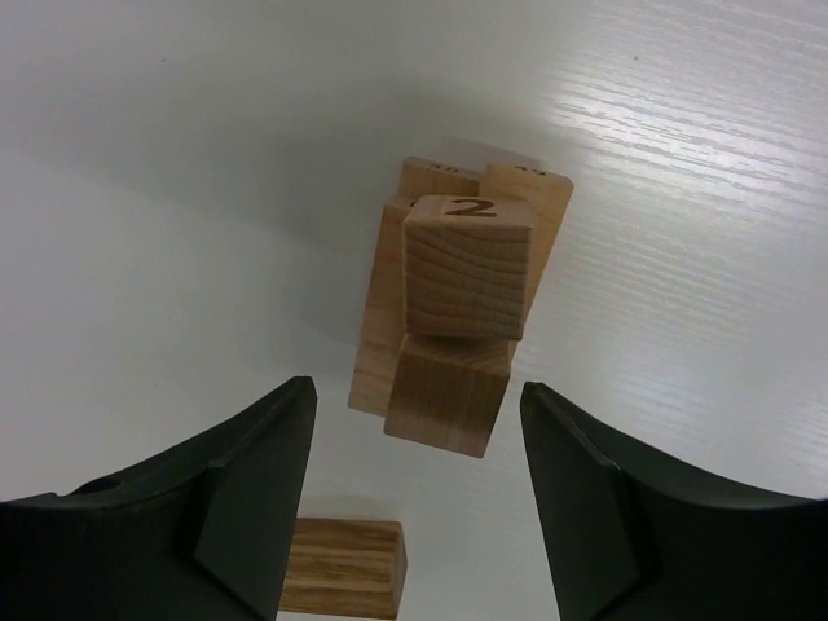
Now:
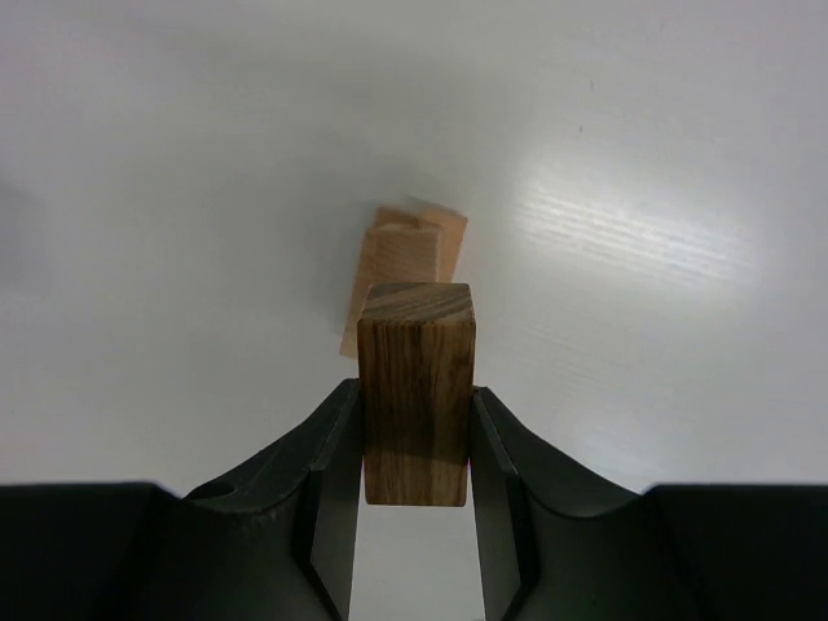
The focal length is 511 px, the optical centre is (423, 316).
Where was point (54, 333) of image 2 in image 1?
out of view
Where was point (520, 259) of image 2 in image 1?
[651, 245]
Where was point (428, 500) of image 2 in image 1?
moved
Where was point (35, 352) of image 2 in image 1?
out of view
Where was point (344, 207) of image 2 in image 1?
[345, 161]
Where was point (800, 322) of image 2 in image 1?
out of view
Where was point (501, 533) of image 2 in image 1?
on the gripper
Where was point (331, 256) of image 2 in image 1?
[328, 244]
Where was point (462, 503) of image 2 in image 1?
moved
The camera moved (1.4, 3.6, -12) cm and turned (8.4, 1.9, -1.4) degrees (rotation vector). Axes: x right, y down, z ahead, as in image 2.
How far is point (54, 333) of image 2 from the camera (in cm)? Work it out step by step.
Same point in image 1: out of view, so can't triangulate
Depth by eye ≈ 34.3 cm
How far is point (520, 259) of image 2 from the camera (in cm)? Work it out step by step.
Same point in image 1: (651, 245)
Lens distortion: small
Without the rotation = (651, 245) rotated by (-8.4, -1.9, 1.4) degrees = (630, 326)
Shift in x = 630 - 520 = 110 px
Pixels from centre = 630 - 423 = 207 px
Depth = (focal length × move right - pixels from centre × move ahead) / shift = (511 × 1.4 - 207 × (-12)) / 110 = (715.4 - (-2484)) / 110 = 3199.4 / 110 = 29.1 cm
